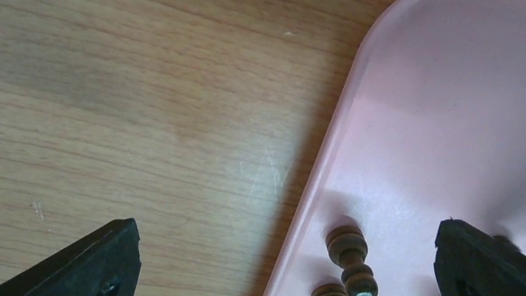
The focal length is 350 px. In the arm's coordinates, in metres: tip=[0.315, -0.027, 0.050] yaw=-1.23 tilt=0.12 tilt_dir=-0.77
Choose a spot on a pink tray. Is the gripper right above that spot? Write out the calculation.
Pink tray: pixel (454, 124)
Going straight down, the gripper lands at: (276, 169)
Gap right in the image ≈ 0.064 m
Gap up in the image ≈ 0.018 m
Image right, in the arm's axes = (cos(yaw), sin(yaw)) = (cos(-1.23), sin(-1.23)) = (0.334, -0.942)
Image up, in the arm's axes = (-sin(yaw), cos(yaw)) = (0.942, 0.334)
Move = gap right × image right + gap up × image up = 0.064 × (0.334, -0.942) + 0.018 × (0.942, 0.334) = (0.038, -0.054) m
New position = tip + move = (0.315, -0.027) + (0.038, -0.054) = (0.353, -0.081) m
Length of the move = √(0.038² + (-0.054)²) = 0.066 m
Lined up (within 0.02 m)? 0.066 ≥ 0.02, so no
